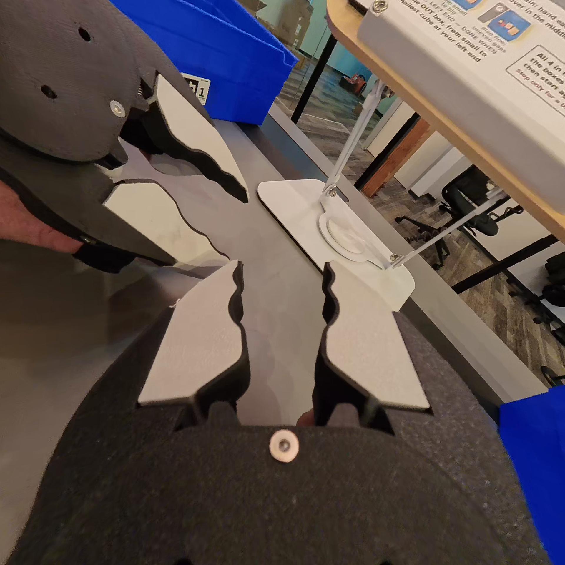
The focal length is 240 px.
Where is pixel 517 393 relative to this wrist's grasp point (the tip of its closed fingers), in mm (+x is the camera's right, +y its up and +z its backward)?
(312, -158, -172)

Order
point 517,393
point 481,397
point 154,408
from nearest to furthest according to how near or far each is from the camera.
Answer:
1. point 154,408
2. point 481,397
3. point 517,393

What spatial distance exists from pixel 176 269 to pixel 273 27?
6.27 meters

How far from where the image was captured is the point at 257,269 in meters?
0.22

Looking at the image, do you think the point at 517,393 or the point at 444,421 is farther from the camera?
the point at 517,393

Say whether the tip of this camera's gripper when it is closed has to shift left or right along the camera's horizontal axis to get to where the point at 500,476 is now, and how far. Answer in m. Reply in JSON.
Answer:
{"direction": "right", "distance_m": 0.044}

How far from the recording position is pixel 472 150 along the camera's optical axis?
17.9 cm

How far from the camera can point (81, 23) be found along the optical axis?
0.287ft

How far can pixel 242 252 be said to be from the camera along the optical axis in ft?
0.73

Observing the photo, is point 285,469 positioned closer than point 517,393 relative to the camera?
Yes

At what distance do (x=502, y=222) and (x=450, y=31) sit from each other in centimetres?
430.4

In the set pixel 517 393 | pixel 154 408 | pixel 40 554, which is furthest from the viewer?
pixel 517 393

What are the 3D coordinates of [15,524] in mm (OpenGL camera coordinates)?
(-99, -90, -88)

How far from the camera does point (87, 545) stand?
0.04 m

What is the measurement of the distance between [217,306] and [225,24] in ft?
1.05

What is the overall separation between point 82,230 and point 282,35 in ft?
20.99

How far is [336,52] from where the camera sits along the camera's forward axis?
490.6 centimetres

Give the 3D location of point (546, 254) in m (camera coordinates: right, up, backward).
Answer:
(3.486, 0.367, -3.125)

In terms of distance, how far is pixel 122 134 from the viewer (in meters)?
0.14

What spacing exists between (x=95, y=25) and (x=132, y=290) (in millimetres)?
126

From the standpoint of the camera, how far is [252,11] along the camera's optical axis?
3.47 meters

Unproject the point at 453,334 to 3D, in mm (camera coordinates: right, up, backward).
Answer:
(233, -70, -324)

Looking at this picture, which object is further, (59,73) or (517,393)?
(517,393)

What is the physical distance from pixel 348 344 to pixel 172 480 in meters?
0.06

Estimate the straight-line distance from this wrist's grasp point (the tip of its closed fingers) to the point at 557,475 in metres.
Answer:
0.26

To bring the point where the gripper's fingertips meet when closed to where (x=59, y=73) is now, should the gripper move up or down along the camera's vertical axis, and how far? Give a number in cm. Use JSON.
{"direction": "up", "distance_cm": 6.2}

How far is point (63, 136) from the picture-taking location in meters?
0.08
